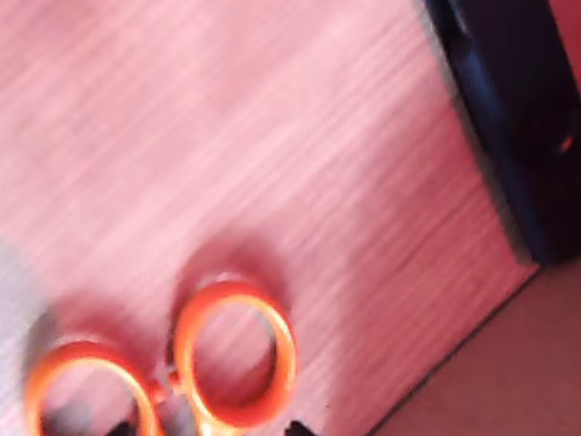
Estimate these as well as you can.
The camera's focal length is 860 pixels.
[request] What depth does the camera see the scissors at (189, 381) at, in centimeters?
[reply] 16.7cm from the camera.
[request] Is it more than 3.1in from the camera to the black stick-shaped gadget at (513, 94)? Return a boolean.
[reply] true
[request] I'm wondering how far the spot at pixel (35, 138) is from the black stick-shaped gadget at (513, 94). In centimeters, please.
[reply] Best guess: 9.1cm.
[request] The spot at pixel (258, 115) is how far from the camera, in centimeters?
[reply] 16.5cm, roughly.
